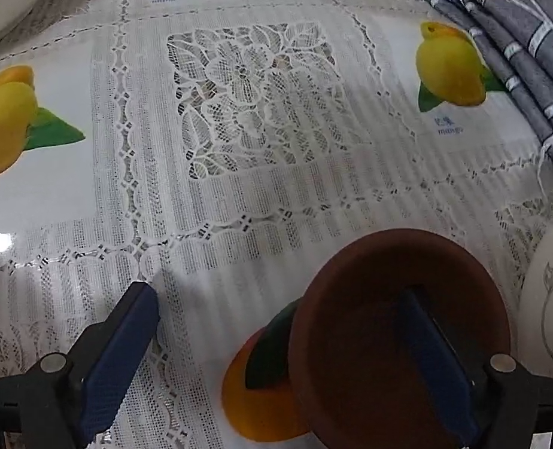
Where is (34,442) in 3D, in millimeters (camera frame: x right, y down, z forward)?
(-45, 42, 49)

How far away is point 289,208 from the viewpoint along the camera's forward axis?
13.7 centimetres

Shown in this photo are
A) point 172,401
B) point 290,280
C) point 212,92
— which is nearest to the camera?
point 172,401

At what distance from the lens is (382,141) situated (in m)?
0.155

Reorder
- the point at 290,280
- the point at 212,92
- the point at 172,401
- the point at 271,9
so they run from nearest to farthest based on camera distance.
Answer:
the point at 172,401 < the point at 290,280 < the point at 212,92 < the point at 271,9

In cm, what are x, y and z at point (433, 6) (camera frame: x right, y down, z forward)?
(11.1, -15.0, 20.8)

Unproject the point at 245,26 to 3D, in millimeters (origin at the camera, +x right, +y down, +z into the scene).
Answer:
(-16, -101, 169)

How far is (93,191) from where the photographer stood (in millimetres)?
128

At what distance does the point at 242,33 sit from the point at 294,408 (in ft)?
0.551

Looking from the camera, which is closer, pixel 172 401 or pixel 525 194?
pixel 172 401

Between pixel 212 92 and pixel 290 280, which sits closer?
pixel 290 280

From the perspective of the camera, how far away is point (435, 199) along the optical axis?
147 mm

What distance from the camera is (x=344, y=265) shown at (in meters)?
0.099

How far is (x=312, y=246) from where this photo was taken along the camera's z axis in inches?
5.20

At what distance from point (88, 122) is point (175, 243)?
67 millimetres

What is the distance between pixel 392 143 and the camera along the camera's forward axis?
0.155 m

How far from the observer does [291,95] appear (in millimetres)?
157

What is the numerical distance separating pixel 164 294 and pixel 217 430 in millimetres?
49

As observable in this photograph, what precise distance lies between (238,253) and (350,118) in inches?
3.12

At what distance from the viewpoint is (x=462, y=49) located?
182mm

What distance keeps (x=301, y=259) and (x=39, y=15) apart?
21.2cm

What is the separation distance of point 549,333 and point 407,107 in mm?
122

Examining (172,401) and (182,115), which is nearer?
(172,401)
